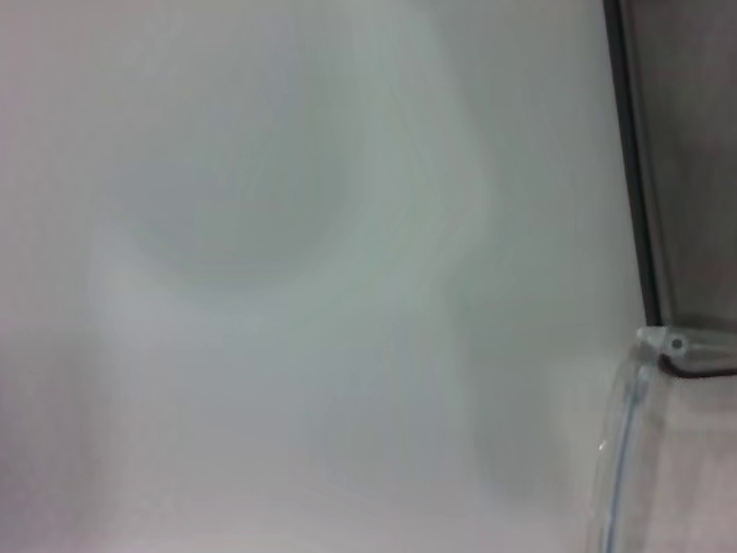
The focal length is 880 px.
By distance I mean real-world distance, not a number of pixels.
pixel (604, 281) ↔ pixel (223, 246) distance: 111mm.
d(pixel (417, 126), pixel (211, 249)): 71mm.
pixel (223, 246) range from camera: 264mm.
